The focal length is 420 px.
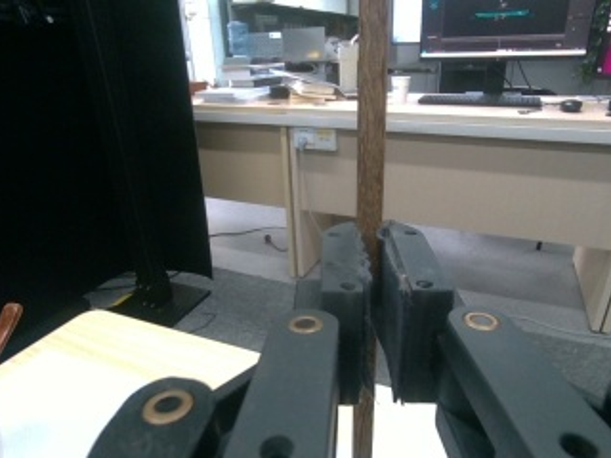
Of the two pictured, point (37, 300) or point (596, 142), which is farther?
point (37, 300)

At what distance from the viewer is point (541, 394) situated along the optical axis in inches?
2.09

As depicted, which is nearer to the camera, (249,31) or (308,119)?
(308,119)

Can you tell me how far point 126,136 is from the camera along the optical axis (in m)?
1.394

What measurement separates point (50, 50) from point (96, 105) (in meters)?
0.184

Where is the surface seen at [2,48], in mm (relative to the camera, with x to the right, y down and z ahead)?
(-800, -479, 1145)

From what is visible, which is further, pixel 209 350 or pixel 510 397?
pixel 209 350

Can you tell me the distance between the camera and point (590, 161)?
4.000 ft

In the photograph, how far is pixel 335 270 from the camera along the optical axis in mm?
83

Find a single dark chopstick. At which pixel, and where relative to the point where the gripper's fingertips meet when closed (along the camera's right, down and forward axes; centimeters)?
(369, 115), offset (-0.2, -3.2, -2.1)

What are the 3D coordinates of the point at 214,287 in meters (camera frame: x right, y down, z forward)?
(-0.393, 0.255, 1.842)

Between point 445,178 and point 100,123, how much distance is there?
3.811ft

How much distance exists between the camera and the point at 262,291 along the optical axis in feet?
5.865

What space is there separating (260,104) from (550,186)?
1111 millimetres

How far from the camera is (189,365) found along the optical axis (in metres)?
0.475

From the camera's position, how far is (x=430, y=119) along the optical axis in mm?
1352

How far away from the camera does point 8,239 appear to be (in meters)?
1.220

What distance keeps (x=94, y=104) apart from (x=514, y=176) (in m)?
1.371
